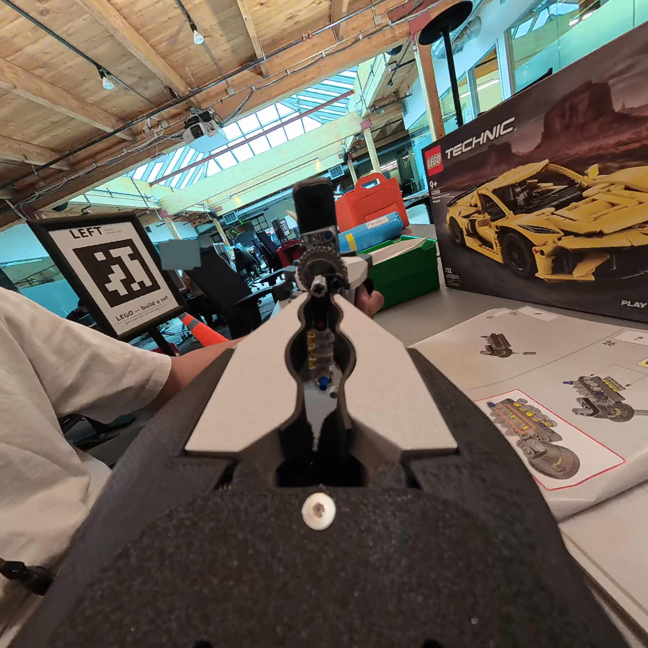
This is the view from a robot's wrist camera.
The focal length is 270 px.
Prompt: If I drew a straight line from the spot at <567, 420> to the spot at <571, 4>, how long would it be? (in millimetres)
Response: About 6064 mm apart.

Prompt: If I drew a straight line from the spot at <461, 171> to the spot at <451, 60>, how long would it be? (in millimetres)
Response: About 2823 mm apart.

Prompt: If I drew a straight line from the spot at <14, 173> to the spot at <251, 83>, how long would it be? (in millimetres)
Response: About 4033 mm apart.

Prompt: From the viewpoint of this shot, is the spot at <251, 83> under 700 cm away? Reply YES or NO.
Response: YES.

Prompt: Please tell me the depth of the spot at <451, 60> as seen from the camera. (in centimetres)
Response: Maybe 226.5 cm.

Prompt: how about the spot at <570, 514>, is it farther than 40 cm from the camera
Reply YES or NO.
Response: NO.

